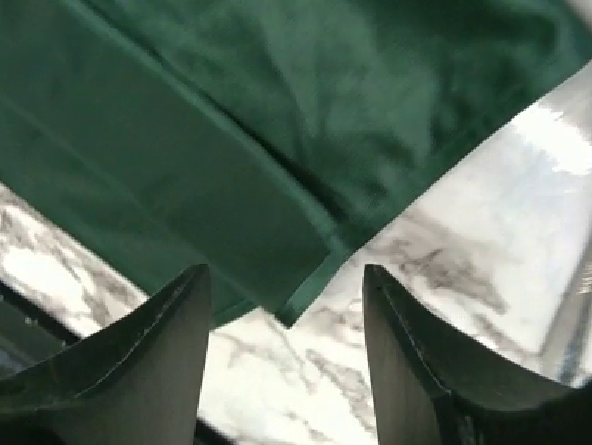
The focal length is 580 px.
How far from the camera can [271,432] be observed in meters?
0.344

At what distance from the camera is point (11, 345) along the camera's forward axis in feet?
1.296

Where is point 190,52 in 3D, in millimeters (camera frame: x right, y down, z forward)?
(-38, -62, 208)

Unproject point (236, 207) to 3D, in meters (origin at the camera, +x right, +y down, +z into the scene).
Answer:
(-0.025, -0.007, 0.245)

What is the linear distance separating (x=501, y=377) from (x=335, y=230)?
0.517ft

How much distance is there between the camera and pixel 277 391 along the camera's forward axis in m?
0.317

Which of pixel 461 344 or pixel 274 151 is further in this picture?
pixel 274 151

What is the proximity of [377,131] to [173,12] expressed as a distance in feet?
0.273

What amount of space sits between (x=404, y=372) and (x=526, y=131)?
124 millimetres

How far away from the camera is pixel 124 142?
0.245 meters

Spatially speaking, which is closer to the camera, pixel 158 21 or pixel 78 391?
pixel 78 391

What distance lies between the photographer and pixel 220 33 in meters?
0.199

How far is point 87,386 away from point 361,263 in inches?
6.87

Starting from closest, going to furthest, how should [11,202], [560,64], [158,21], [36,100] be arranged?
1. [560,64]
2. [158,21]
3. [36,100]
4. [11,202]

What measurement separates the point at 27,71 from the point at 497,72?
187mm

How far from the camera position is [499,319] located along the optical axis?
0.767 ft

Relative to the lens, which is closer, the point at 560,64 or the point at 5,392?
the point at 5,392

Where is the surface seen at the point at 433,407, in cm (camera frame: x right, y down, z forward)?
(1.6, 2.2, 6.8)

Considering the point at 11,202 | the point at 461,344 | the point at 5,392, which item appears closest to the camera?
the point at 5,392

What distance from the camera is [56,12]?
0.714 feet

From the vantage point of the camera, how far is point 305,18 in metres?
0.186

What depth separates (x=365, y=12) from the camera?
0.583 feet

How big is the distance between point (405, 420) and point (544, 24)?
0.122 metres
